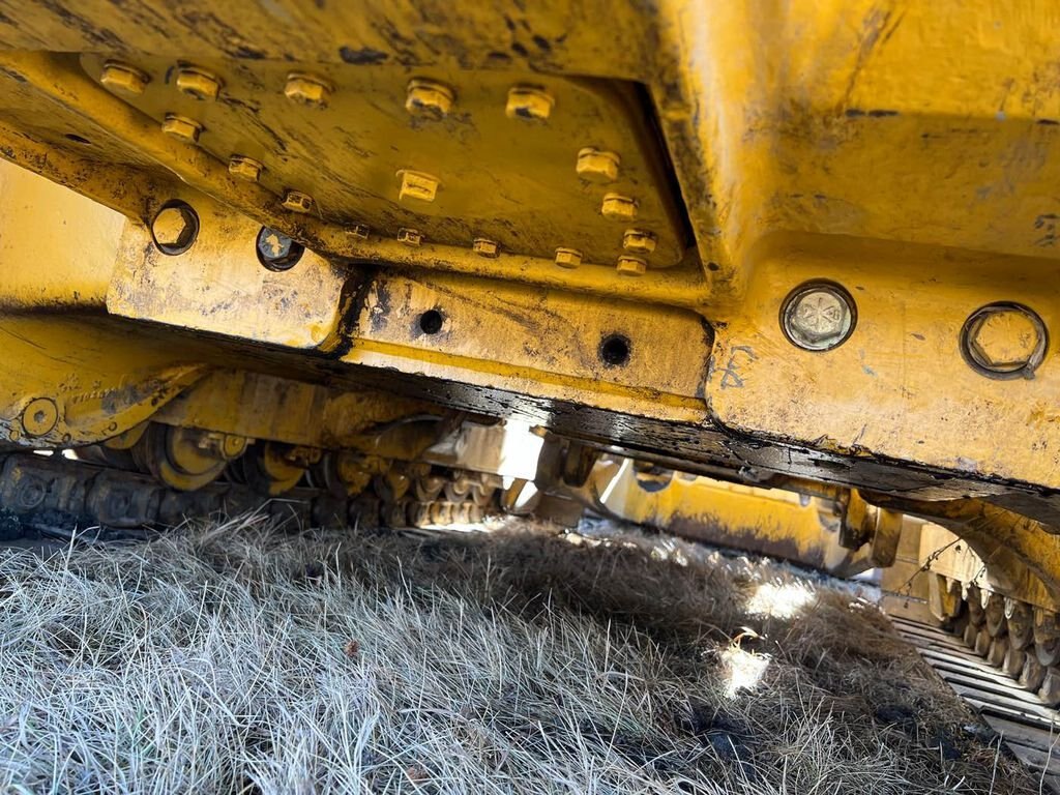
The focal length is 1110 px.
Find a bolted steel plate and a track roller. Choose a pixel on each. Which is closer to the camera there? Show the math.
Bolted steel plate: pixel (438, 148), depth ≈ 103.8 cm
Track roller: pixel (185, 454), depth ≈ 215.7 cm
Depths: 103.8 < 215.7
Closer to the camera: bolted steel plate
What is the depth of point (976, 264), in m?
1.13
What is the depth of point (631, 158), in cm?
96.2
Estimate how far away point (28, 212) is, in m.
1.63
